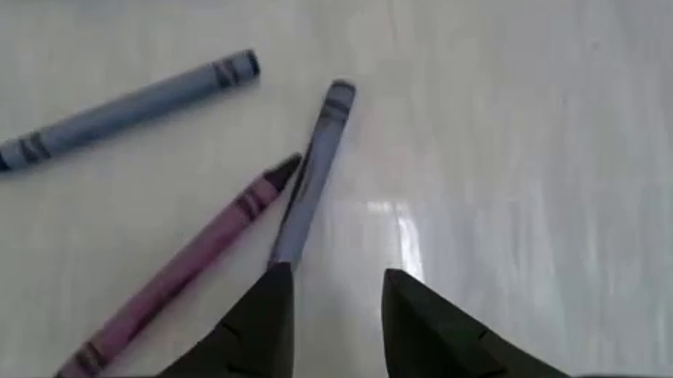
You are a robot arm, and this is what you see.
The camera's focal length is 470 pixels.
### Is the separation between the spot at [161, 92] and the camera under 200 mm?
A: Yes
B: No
A: Yes

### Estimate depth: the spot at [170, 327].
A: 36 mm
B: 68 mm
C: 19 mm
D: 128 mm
D: 128 mm

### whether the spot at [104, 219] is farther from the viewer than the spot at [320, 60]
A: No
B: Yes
A: No

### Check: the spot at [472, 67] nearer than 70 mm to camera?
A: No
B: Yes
A: No

